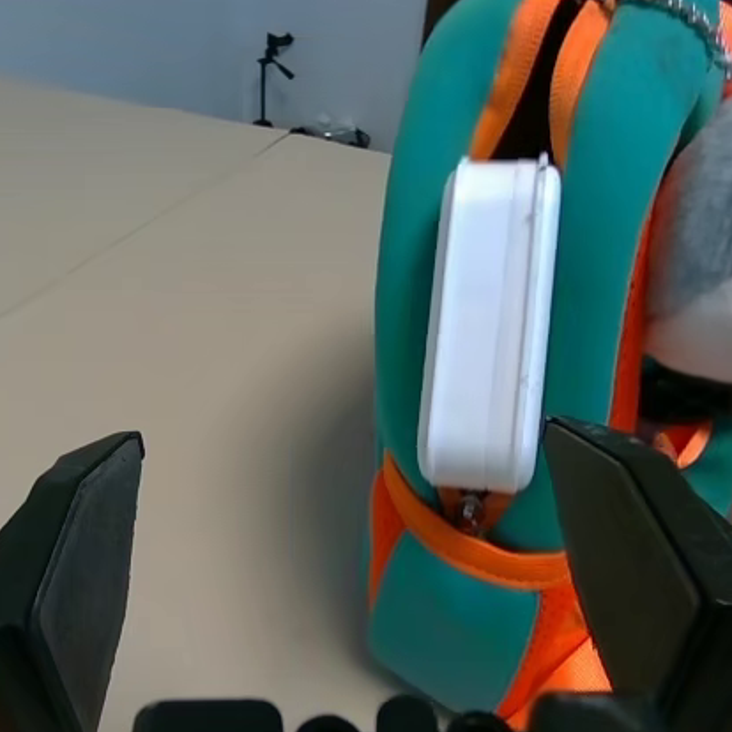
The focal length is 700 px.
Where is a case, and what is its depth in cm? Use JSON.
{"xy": [488, 322], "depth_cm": 17.9}
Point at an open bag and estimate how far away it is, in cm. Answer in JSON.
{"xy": [434, 138], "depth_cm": 20.6}
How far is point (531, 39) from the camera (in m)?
0.193
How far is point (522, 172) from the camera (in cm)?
18.0
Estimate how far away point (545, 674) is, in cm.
23.7
